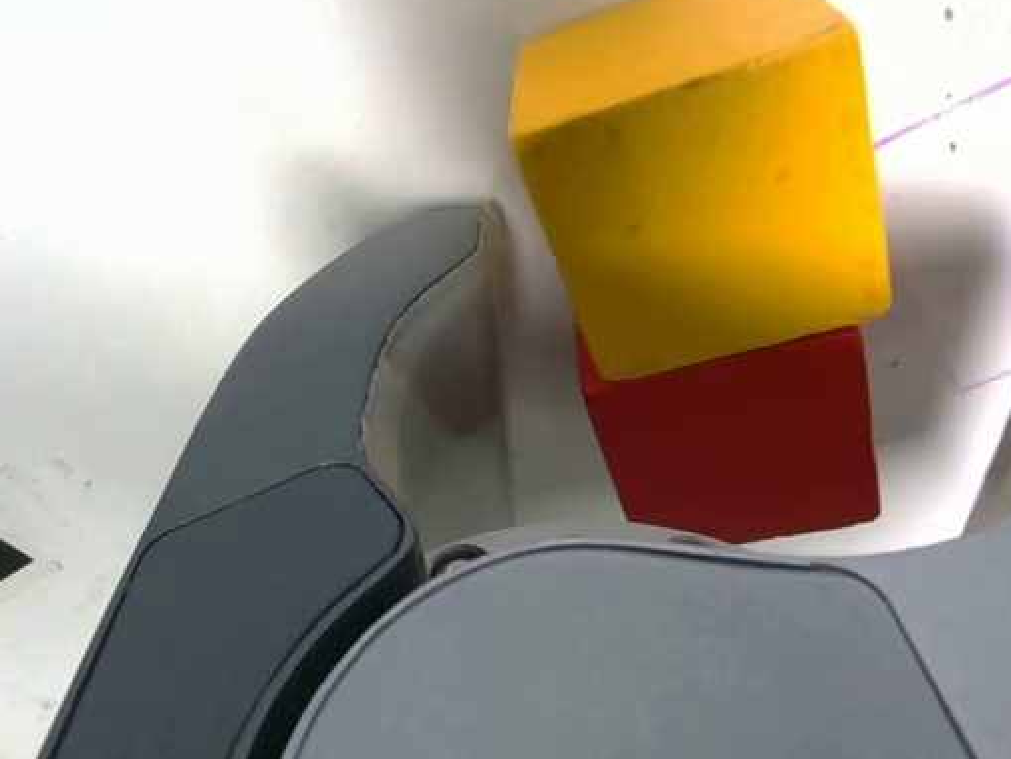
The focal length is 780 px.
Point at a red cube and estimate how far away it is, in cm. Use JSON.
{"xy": [733, 426], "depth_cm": 11.4}
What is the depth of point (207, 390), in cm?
17.1
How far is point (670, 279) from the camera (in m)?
0.101
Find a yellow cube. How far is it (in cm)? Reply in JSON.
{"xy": [700, 169], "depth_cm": 9.3}
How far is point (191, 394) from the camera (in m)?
0.172
